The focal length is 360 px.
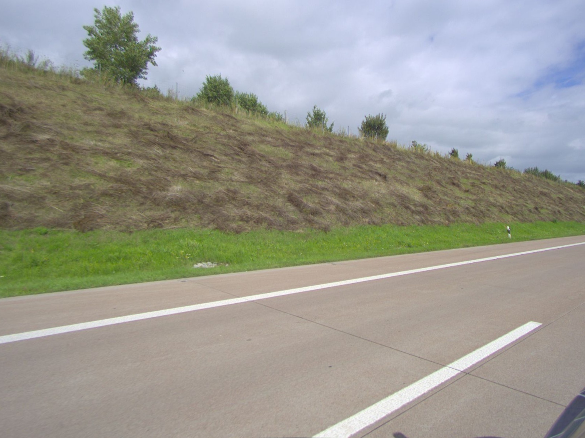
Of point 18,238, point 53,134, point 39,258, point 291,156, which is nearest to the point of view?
point 39,258

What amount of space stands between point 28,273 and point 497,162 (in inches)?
3276

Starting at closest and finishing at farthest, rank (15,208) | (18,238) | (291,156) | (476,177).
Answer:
(18,238), (15,208), (291,156), (476,177)

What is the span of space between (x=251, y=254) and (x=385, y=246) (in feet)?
24.6

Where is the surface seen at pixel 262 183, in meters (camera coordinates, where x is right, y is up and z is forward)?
(-1.66, 1.91, 20.23)

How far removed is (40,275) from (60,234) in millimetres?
2579

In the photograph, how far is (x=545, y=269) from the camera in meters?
10.2

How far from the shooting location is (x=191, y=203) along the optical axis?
15.8 meters

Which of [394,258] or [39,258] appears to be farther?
[394,258]

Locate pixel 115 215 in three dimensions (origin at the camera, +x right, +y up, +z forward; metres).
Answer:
(-6.42, 0.12, 13.26)

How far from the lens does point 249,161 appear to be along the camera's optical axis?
22.1 m

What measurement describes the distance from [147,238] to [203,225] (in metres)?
2.67

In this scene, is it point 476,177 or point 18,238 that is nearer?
point 18,238

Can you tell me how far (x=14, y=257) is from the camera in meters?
9.77

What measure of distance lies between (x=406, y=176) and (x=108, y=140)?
25.3 metres

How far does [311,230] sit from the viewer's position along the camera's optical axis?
1793 centimetres

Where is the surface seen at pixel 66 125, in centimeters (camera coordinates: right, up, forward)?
(-1052, 418, 1704)

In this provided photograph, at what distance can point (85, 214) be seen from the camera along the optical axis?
1263 cm

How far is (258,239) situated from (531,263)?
994 cm

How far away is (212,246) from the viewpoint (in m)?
13.2

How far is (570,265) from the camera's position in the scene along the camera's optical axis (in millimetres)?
11101

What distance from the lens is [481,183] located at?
4513 cm

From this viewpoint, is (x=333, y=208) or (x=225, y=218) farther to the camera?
(x=333, y=208)
